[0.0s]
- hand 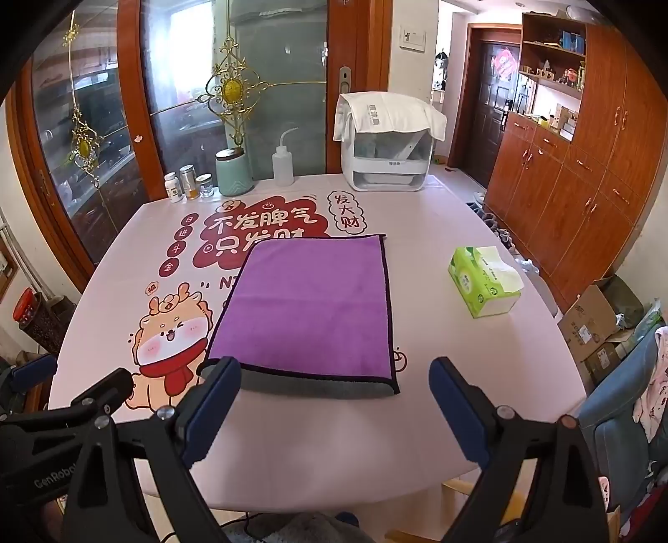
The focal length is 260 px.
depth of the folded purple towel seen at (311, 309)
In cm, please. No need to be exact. 43 cm
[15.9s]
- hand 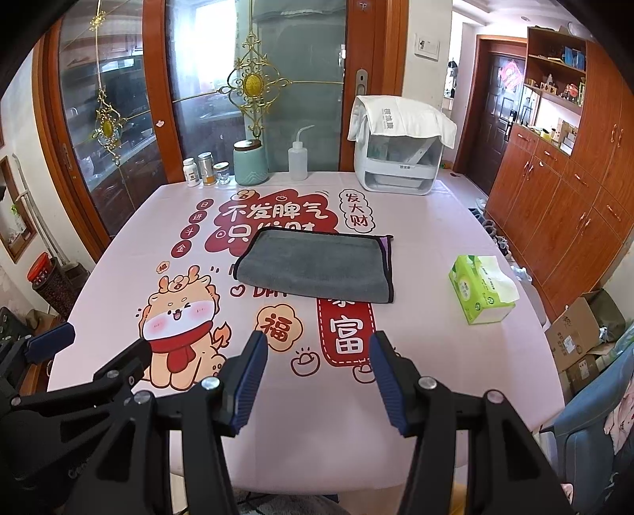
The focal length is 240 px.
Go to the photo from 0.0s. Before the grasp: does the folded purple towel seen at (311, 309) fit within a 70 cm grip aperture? yes
